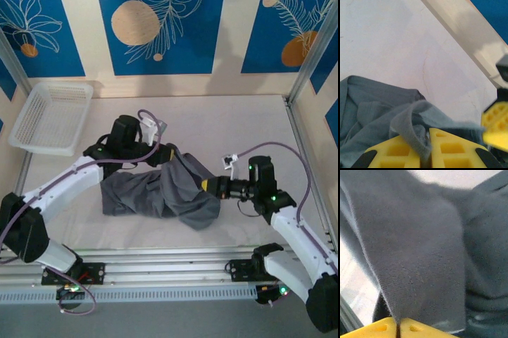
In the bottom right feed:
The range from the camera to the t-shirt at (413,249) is 0.118 metres.
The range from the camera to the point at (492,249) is 0.203 metres.
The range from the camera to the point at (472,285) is 0.202 metres.
